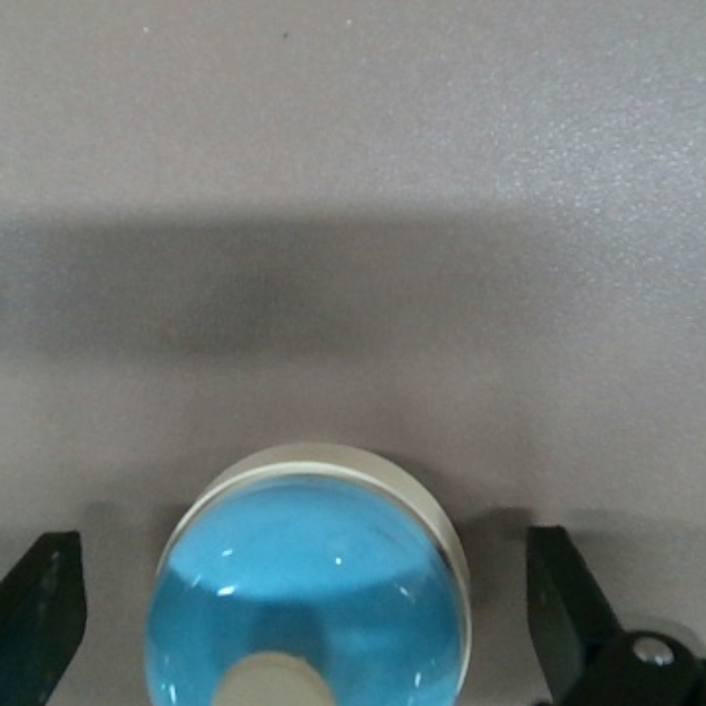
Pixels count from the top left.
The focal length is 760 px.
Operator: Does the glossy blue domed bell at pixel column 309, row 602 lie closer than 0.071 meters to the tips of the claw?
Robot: Yes.
